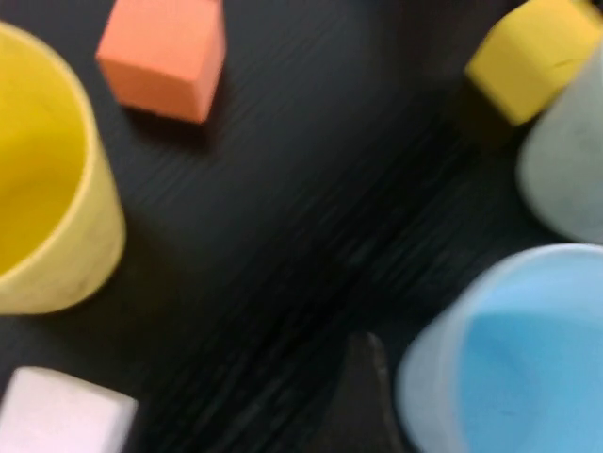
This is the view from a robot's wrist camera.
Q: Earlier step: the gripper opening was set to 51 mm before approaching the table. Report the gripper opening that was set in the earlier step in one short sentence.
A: The gripper opening was set to 51 mm.
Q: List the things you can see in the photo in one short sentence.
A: There are yellow, blue and pale grey cups, and orange, yellow and white blocks, on a tabletop.
Q: Work out how far the yellow cup at (42, 189) is from the camera's viewpoint. Answer in inches.
A: about 8.8 inches
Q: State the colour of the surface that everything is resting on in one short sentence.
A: The surface is black.
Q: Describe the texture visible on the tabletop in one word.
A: Grainy
Q: distance camera pixel (213, 23)
Answer in inches.
A: about 9.0 inches
Q: What depth does the camera see pixel (18, 179) at (inches)?
A: about 8.7 inches
Q: What is the distance between the camera and pixel (494, 359) (inches)?
A: about 8.8 inches
